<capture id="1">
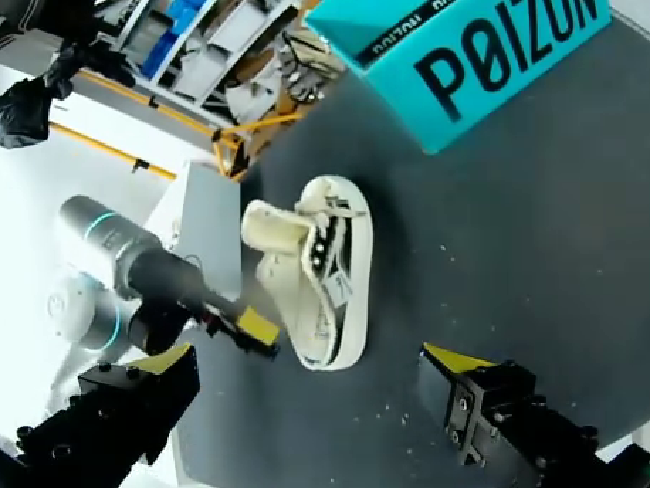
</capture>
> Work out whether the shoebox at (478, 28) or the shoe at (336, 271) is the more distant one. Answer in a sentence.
The shoe is farther.
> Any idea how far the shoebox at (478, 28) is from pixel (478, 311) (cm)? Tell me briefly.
About 28.5 cm apart.
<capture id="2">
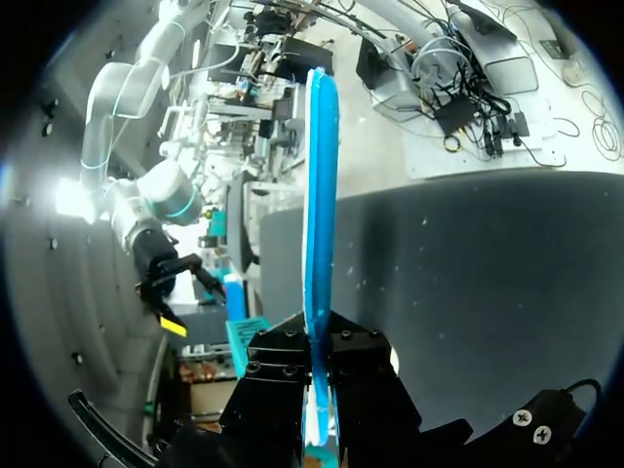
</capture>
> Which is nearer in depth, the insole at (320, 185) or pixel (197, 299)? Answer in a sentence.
The nearer one is the insole at (320, 185).
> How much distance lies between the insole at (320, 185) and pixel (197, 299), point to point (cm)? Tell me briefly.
Approximately 212.7 cm.
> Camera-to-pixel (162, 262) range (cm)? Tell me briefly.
25.5 cm, roughly.
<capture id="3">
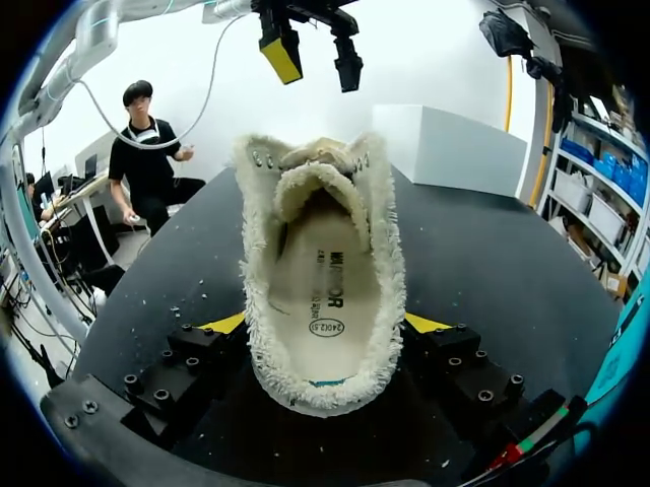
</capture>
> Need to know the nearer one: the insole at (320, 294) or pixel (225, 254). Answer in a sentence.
It's the insole at (320, 294).
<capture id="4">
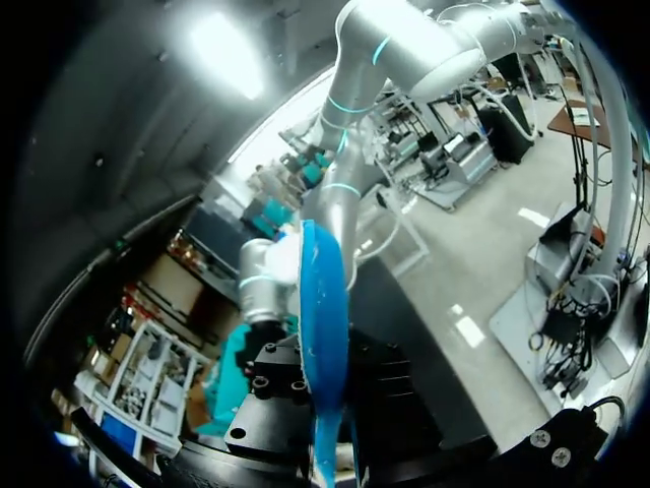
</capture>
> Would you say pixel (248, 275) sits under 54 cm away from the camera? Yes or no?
yes
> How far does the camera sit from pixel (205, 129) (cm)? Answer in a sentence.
Its depth is about 337.2 cm.
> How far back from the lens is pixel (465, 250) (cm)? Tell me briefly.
About 127.7 cm from the camera.
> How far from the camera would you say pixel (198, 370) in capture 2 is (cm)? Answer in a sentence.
It's about 306.8 cm away.
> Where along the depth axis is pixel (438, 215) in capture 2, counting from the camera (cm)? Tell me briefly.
17.8 cm from the camera.
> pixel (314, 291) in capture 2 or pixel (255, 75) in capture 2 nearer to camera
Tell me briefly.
Pixel (314, 291) in capture 2.
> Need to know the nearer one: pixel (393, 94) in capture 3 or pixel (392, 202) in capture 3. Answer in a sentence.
Pixel (392, 202) in capture 3 is the nearer one.
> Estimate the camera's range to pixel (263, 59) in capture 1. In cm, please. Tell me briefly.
Estimated at 206.0 cm.
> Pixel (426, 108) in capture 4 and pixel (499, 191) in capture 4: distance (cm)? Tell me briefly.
Straight line: 95.1 cm.
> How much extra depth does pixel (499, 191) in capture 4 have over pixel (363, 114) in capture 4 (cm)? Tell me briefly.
About 91.8 cm.
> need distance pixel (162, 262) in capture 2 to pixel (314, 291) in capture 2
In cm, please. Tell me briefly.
Roughly 29.9 cm in a straight line.
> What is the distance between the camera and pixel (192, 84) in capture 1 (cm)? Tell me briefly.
192.4 cm or so.
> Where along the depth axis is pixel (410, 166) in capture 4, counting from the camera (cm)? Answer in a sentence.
It's roughly 267.5 cm from the lens.
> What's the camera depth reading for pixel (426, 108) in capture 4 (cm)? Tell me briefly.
146.1 cm from the camera.
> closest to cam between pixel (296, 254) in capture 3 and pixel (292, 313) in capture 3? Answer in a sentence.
Pretty sure it's pixel (292, 313) in capture 3.
